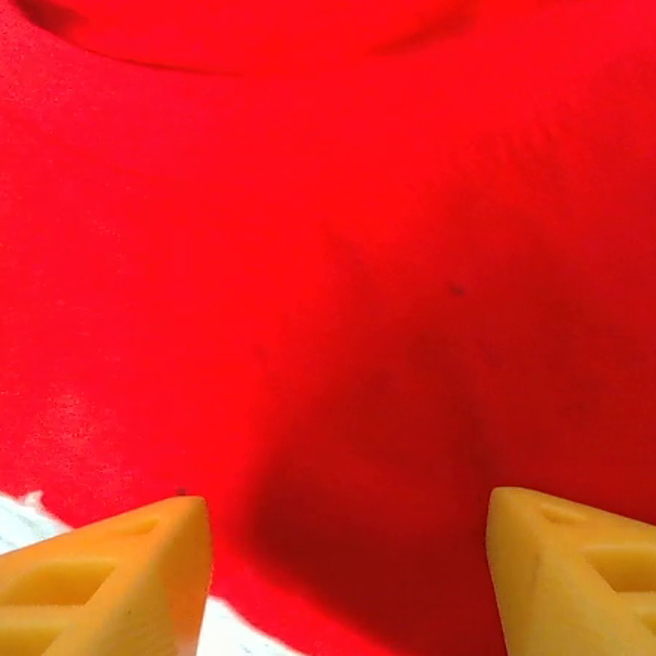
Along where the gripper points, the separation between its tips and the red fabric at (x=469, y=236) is 0.025 meters.
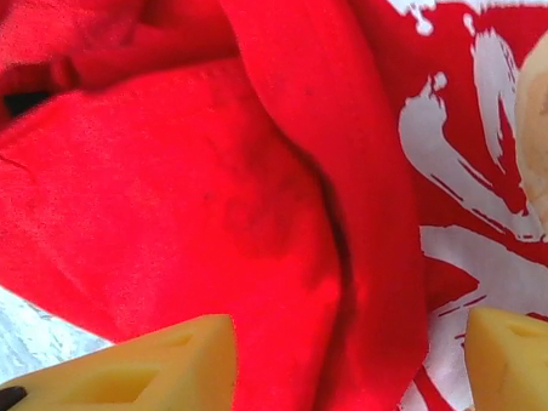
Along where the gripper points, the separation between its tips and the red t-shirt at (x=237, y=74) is 0.049 meters.
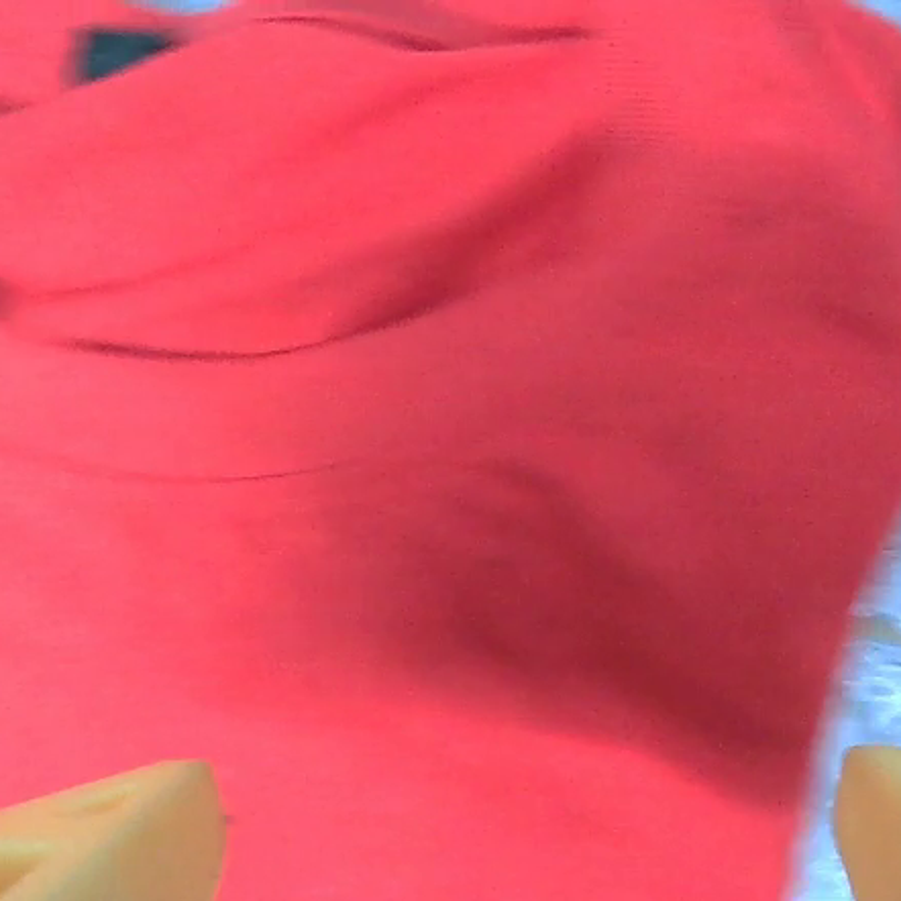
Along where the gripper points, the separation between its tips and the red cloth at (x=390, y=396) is 0.067 meters.
